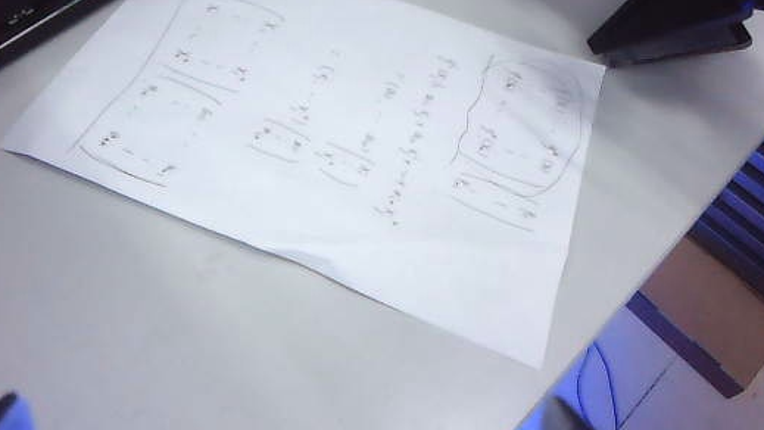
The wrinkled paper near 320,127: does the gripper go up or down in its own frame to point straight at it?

down

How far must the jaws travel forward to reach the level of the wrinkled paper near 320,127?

27.2 centimeters

